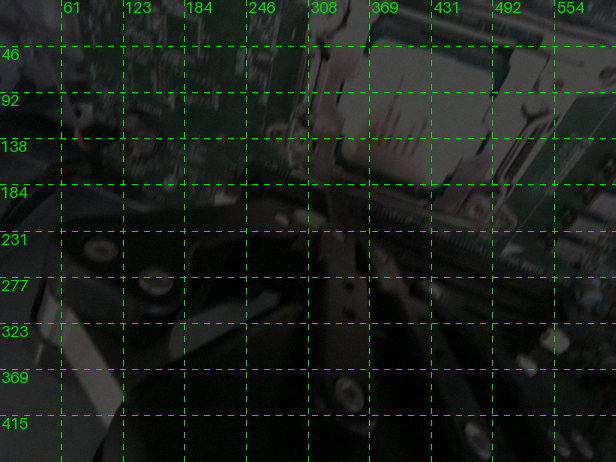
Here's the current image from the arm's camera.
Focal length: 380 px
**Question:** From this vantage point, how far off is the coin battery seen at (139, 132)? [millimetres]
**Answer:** Roughly 173 millimeters.

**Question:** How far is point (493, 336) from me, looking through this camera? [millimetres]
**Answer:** 170 millimeters from the camera.

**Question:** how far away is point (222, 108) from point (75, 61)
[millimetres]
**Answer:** It comes to 96 millimeters.

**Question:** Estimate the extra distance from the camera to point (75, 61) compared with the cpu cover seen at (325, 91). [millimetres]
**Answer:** Roughly 60 millimeters.

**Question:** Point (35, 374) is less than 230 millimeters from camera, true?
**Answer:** yes

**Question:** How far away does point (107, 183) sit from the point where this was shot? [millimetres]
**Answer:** Around 198 millimeters.

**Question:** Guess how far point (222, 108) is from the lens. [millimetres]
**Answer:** I'd say 158 millimeters.

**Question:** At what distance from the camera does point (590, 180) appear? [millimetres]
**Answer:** Estimated at 124 millimeters.

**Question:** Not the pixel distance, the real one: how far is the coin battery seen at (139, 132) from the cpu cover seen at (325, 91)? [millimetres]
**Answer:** Best guess: 93 millimeters.

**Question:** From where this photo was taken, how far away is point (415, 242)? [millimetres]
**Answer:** It's about 158 millimeters away.

